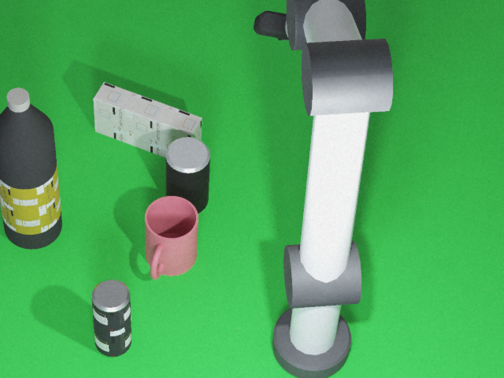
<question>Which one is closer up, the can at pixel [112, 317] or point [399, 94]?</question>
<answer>The can at pixel [112, 317]</answer>
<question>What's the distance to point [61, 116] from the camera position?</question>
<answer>About 250 cm</answer>
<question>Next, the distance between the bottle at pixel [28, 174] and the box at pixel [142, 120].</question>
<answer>About 27 cm</answer>
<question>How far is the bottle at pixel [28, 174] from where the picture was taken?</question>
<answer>About 220 cm</answer>
